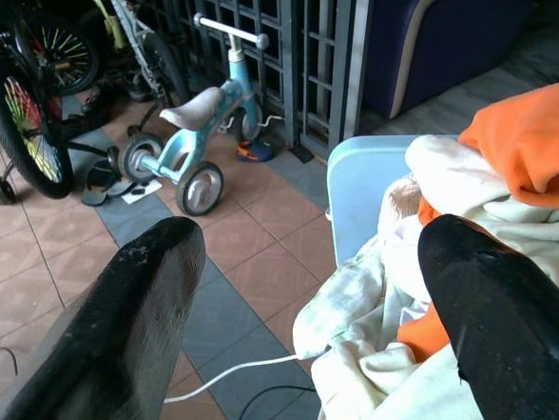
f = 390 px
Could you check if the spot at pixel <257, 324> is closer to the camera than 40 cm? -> no
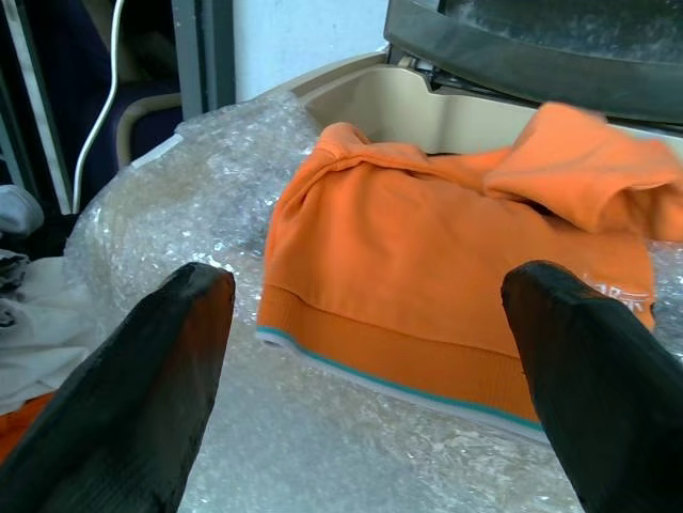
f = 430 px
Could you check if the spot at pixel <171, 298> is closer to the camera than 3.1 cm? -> no
